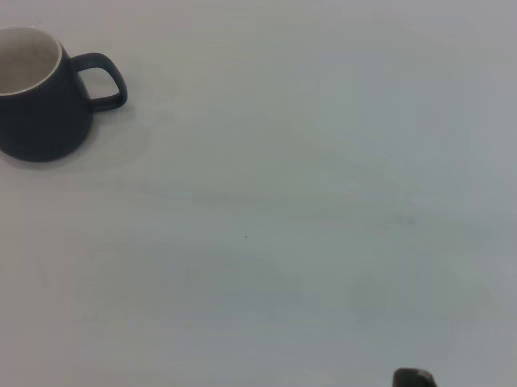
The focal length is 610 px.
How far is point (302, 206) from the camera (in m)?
0.54
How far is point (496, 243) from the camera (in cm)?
53.5
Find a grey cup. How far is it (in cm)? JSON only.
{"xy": [40, 99], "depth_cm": 49.0}
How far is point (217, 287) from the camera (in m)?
0.50
